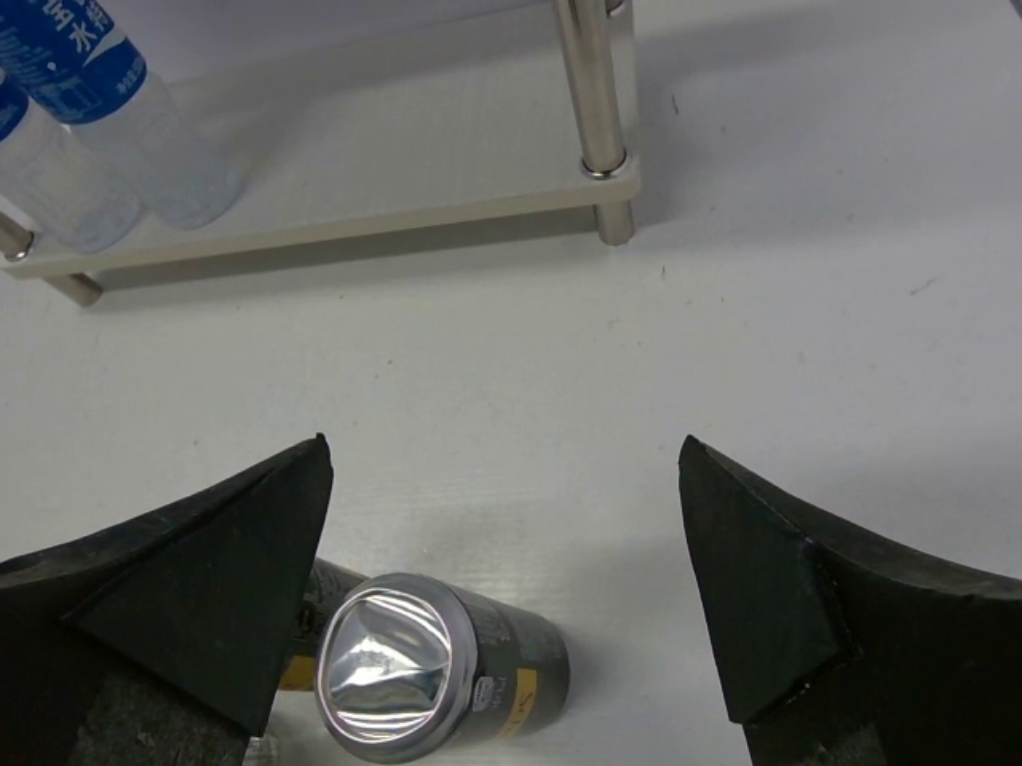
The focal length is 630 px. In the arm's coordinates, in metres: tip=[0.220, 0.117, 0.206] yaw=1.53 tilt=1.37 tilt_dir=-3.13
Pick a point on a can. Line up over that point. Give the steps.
Can: pixel (431, 666)
Where the gripper would land: (616, 596)
Error right in the image ≈ -0.038 m
Error up in the image ≈ -0.042 m
Image right, in the arm's axes = (cos(yaw), sin(yaw)) = (cos(1.53), sin(1.53)) = (0.041, 0.999)
Image up, in the arm's axes = (-sin(yaw), cos(yaw)) = (-0.999, 0.041)
Move = error right · image right + error up · image up = -0.038 · (0.041, 0.999) + (-0.042) · (-0.999, 0.041) = (0.040, -0.040) m
Goal = tip + move = (0.220, 0.117) + (0.040, -0.040) = (0.260, 0.077) m
Length of the move = √(0.040² + (-0.040)²) = 0.057 m
Already lined up (within 0.02 m)? 0.057 ≥ 0.02, so no
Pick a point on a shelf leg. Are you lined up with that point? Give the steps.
Shelf leg: pixel (594, 47)
Where the gripper would land: (616, 596)
Error right in the image ≈ 0.023 m (measured parallel to the ground, though from here the point appears left of the landing spot)
Error up in the image ≈ 0.234 m
Image right, in the arm's axes = (cos(yaw), sin(yaw)) = (cos(1.53), sin(1.53)) = (0.041, 0.999)
Image up, in the arm's axes = (-sin(yaw), cos(yaw)) = (-0.999, 0.041)
Move = error right · image right + error up · image up = 0.023 · (0.041, 0.999) + 0.234 · (-0.999, 0.041) = (-0.233, 0.033) m
Goal = tip + move = (0.220, 0.117) + (-0.233, 0.033) = (-0.013, 0.150) m
Length of the move = √((-0.233)² + 0.033²) = 0.235 m
Lined up (within 0.02 m)? 0.235 ≥ 0.02, so no
